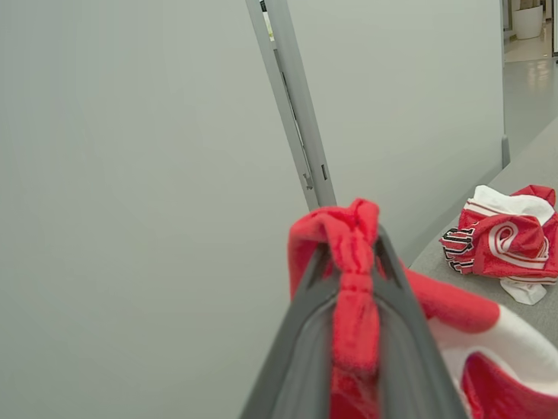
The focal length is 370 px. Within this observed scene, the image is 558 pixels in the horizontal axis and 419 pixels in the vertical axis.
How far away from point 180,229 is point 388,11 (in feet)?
2.247

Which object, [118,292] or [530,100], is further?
[530,100]

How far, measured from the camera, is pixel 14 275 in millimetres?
506

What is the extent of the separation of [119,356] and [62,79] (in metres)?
0.397

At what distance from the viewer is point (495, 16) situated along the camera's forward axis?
1.171 metres

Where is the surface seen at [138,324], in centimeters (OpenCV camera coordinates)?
(-21.2, 17.8, 61.0)

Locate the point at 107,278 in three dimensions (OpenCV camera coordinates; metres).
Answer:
(-0.242, 0.099, 0.575)

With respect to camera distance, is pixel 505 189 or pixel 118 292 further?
pixel 505 189

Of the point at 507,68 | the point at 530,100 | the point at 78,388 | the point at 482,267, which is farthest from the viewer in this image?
the point at 507,68

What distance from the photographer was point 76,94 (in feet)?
1.689

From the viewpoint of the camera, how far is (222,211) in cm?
67.2

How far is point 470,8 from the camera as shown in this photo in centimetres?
106.3

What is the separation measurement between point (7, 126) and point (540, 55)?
4.739 m

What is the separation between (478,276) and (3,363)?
26.22 inches

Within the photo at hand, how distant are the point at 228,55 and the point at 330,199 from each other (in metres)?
0.356

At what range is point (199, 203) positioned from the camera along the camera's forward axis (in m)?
0.646

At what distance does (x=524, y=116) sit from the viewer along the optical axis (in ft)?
7.680

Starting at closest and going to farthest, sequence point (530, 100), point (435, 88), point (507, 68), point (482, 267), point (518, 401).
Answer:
point (518, 401) → point (482, 267) → point (435, 88) → point (530, 100) → point (507, 68)

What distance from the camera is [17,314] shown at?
1.686ft

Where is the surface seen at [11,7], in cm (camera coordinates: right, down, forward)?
(-29.9, -22.7, 45.6)

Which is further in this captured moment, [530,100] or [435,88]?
[530,100]

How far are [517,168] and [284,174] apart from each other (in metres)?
0.551

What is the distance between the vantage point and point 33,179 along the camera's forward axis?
19.79 inches
